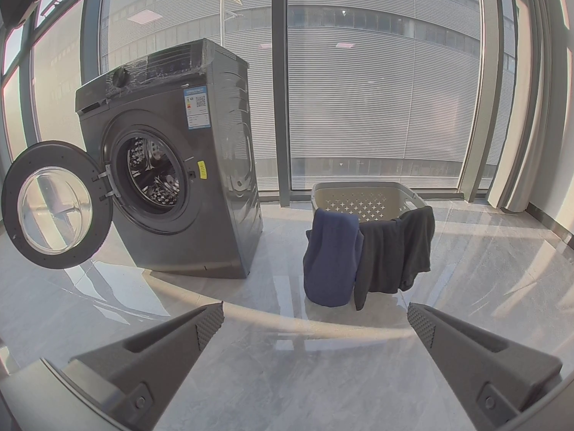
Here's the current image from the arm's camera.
If the black garment near column 395, row 253 were picked up and set down at the grey washing machine near column 166, row 167, it would have traveled across the image to the left.
the on-screen vertical direction for getting the blue garment near column 331, row 259 to the grey washing machine near column 166, row 167 is up
Relative to the grey washing machine near column 166, row 167, the basket near column 372, row 200 is on the right in the image.
For the blue garment near column 331, row 259 to get to the grey washing machine near column 166, row 167, it must be dragged across the image to the left.
Vertical direction in the photo, the black garment near column 395, row 253 to the grey washing machine near column 166, row 167: up.
